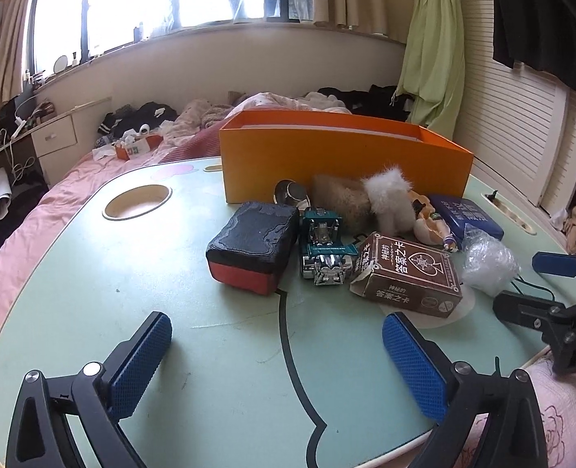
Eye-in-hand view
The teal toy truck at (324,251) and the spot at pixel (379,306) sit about 0.043 m from each other.
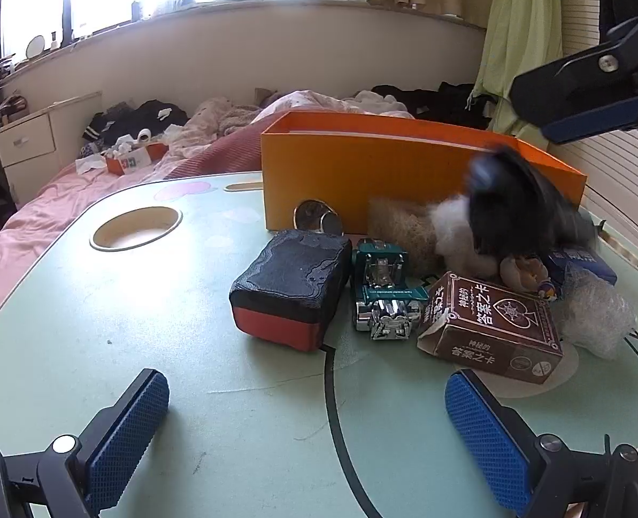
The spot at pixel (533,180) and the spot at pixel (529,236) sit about 0.022 m from each other.
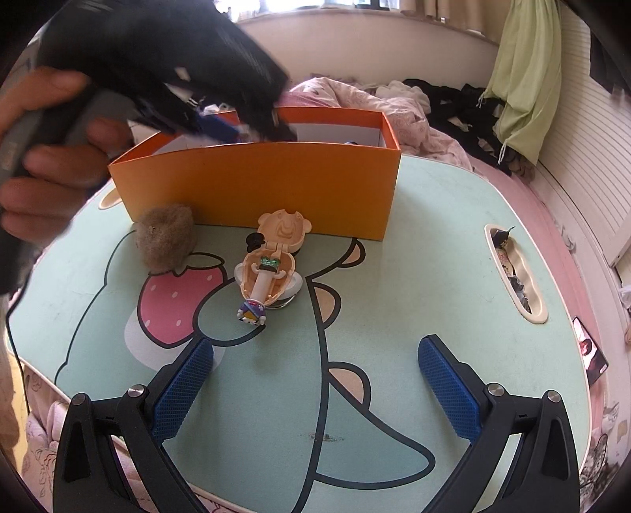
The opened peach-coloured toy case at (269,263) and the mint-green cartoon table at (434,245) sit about 0.118 m from each other.
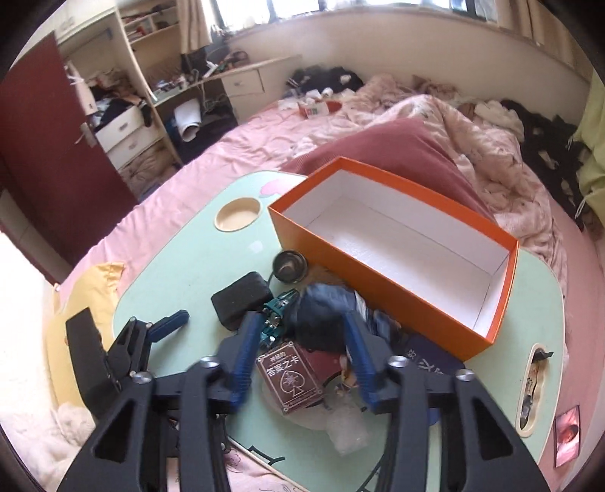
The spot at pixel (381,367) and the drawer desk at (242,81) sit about 1.611 m from each other.
